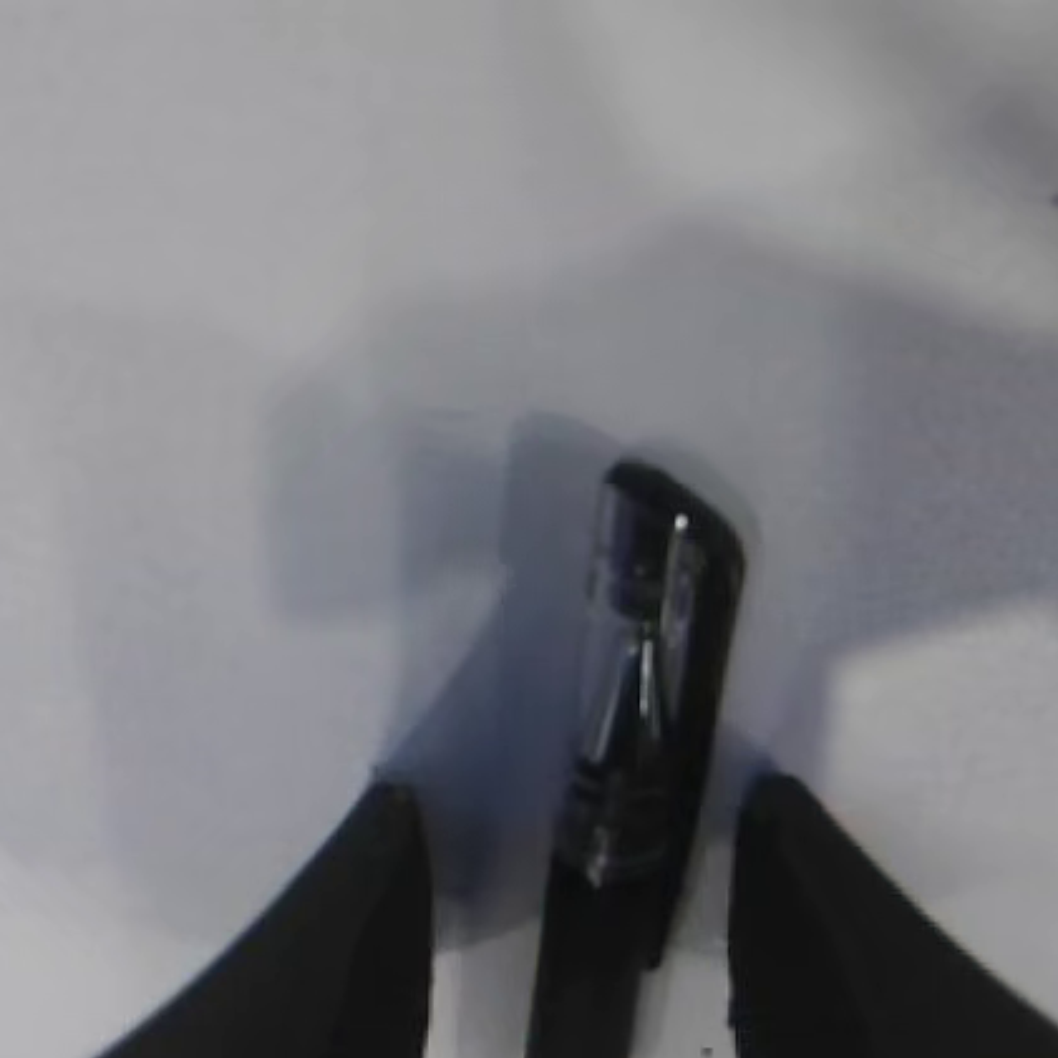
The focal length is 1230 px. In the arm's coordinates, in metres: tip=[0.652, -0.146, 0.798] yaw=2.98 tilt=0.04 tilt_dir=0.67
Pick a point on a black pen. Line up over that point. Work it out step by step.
Black pen: at (643, 683)
Spot straight below the gripper: (572, 818)
Gap right in the image ~ 0.006 m
Gap up in the image ~ 0.019 m
Image right, in the arm's axes = (cos(yaw), sin(yaw)) = (cos(2.98), sin(2.98)) = (-0.987, 0.161)
Image up, in the arm's axes = (-sin(yaw), cos(yaw)) = (-0.161, -0.987)
Move = gap right * image right + gap up * image up = 0.006 * (-0.987, 0.161) + 0.019 * (-0.161, -0.987) = (-0.009, -0.018) m
Target = tip + move = (0.652, -0.146) + (-0.009, -0.018) = (0.643, -0.164) m
Distance to move = sqrt((-0.009)**2 + (-0.018)**2) = 0.02012 m
Lined up to begin with (within 0.02 m)? 0.02012 >= 0.02, so no
